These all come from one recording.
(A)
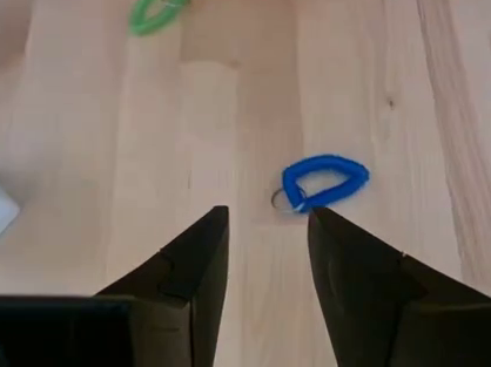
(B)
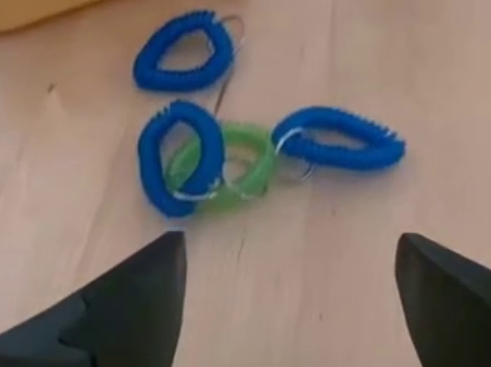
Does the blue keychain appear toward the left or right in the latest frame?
left
